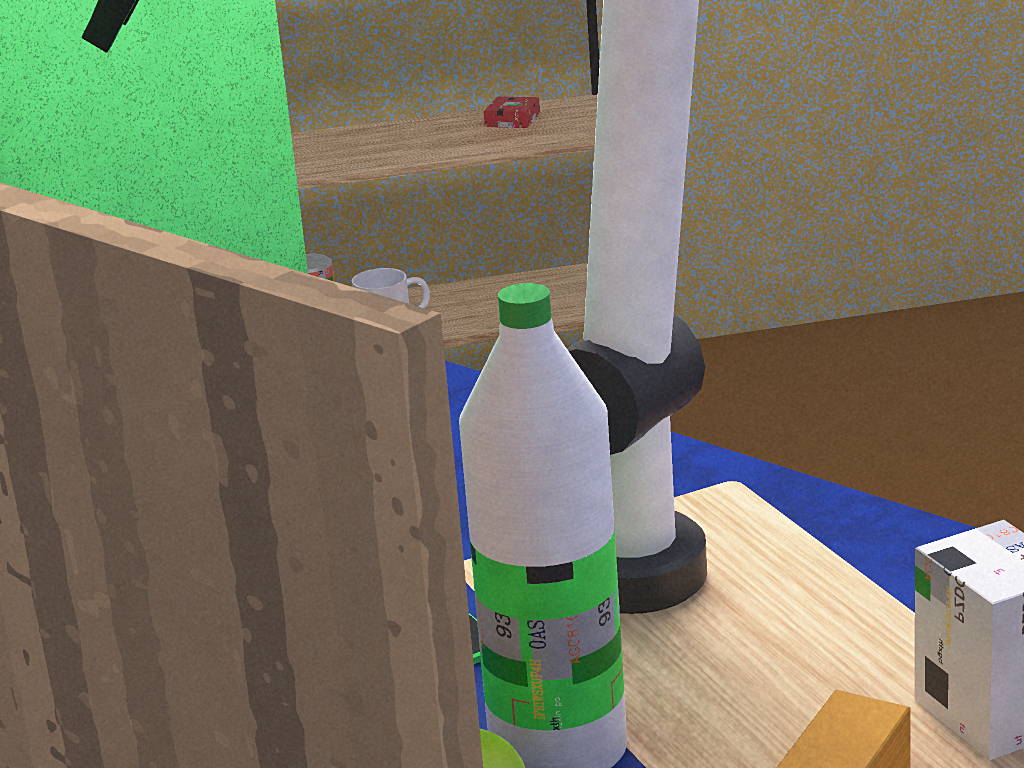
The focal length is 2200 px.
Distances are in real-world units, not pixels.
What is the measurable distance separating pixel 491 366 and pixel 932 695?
0.365 metres

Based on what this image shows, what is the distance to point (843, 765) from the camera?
4.178ft

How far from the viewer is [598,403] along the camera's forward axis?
1288mm

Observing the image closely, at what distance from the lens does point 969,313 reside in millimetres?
3998

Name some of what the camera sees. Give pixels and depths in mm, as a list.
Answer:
- box (973, 635): 1327 mm

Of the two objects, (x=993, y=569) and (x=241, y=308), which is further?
(x=993, y=569)

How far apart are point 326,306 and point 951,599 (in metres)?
0.698

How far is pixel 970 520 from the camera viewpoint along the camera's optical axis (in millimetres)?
3307

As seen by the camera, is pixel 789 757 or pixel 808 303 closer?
pixel 789 757

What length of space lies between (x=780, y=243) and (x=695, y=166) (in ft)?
0.738

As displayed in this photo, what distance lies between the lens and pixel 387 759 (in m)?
0.815

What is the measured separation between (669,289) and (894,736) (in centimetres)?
33.5

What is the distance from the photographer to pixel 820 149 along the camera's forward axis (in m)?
3.876

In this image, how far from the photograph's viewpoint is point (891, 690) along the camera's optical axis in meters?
1.424

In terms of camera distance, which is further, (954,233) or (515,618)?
(954,233)

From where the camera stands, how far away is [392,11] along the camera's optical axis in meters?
3.630

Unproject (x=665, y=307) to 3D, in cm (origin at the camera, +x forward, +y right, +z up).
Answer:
(146.0, 10.2, 5.1)

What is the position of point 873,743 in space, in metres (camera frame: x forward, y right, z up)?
(1.291, 0.213, -0.211)
